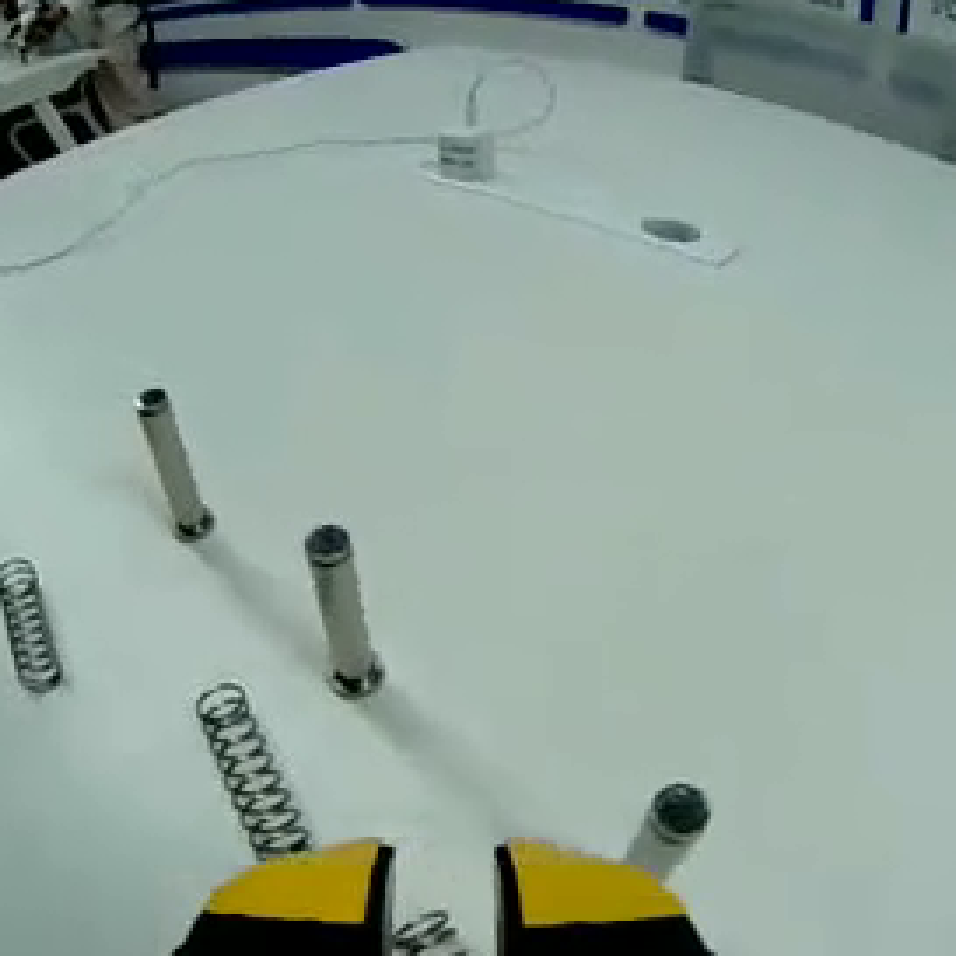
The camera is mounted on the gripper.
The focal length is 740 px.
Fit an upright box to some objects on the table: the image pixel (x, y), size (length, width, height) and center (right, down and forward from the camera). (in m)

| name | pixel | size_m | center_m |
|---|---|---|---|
| metal pin | [355, 670] | [0.013, 0.009, 0.058] | [-0.035, 0.038, 0.191] |

